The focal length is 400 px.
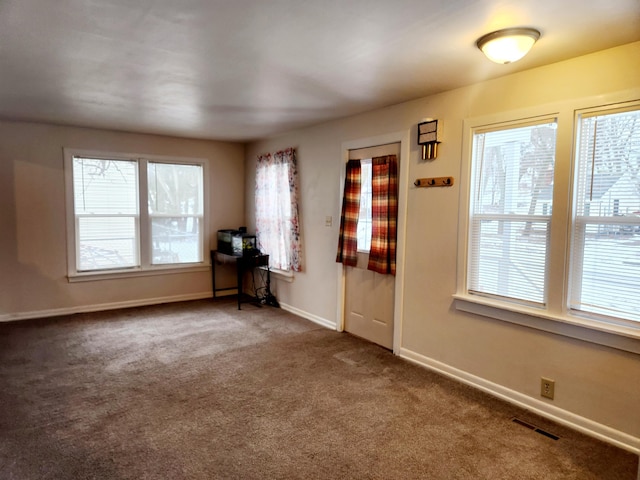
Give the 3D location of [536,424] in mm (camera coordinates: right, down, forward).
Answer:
(1420, 1210, 2605)

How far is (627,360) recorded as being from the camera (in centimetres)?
233

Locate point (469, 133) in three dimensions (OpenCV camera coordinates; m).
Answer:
(1.17, -0.83, 3.11)

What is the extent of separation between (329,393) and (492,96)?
2.54 meters

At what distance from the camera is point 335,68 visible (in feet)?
9.10

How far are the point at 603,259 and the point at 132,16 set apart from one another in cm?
302

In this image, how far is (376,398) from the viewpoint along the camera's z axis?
2.93 metres

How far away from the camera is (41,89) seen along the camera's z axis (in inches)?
131

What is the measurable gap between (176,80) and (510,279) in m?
2.95

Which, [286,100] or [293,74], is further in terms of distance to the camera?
[286,100]

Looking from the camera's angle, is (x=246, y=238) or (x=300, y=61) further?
(x=246, y=238)

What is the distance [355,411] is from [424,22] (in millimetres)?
2434

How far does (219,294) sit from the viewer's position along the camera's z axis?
243 inches

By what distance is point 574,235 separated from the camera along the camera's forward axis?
255 cm

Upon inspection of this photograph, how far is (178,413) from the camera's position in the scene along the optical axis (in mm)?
2695

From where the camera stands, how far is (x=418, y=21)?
6.77 feet

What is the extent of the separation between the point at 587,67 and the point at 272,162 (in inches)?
149

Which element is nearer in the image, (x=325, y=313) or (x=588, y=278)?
(x=588, y=278)

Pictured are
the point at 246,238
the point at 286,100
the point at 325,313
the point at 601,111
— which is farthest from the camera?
the point at 246,238

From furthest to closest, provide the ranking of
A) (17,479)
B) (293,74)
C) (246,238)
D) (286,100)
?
(246,238)
(286,100)
(293,74)
(17,479)

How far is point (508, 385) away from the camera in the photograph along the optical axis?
9.55 ft

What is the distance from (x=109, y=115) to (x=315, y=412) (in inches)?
147

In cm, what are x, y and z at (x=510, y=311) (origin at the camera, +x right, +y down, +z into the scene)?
(137, 51, 286)
